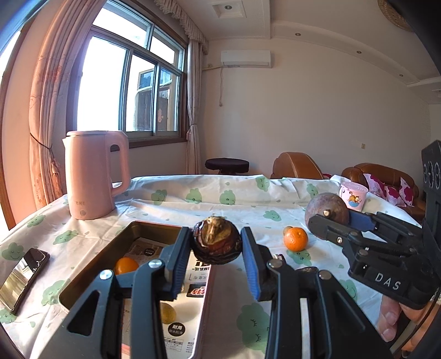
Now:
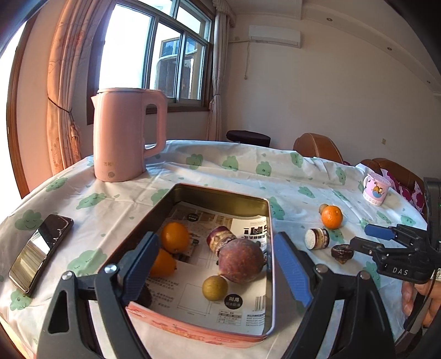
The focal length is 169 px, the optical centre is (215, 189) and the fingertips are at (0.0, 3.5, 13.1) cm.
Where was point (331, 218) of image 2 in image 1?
[293, 241]
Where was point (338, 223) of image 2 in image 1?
[302, 244]
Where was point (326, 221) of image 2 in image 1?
[289, 244]
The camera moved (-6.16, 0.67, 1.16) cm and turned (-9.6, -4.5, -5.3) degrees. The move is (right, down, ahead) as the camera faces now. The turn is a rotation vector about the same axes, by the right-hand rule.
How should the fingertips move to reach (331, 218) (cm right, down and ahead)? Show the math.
Match in image 1: (293, 241)
Lens distortion: too large to triangulate
Depth ≈ 25.0 cm
Right of the camera ≈ 20.9 cm
Down from the camera ≈ 5.4 cm
From the fingertips = (right, down, depth) - fingertips = (20.9, 5.4, 25.0) - (0.0, 3.5, 13.1) = (20.9, 1.9, 11.9) cm
Is that point where the fingertips would close? no
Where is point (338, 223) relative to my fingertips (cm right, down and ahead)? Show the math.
Match in image 1: (302, 244)
Lens distortion: too large to triangulate
Depth ≈ 24.5 cm
Right of the camera ≈ 22.5 cm
Down from the camera ≈ 6.3 cm
From the fingertips = (right, down, depth) - fingertips = (22.5, 6.3, 24.5) - (0.0, 3.5, 13.1) = (22.5, 2.8, 11.4) cm
Is that point where the fingertips would close? no
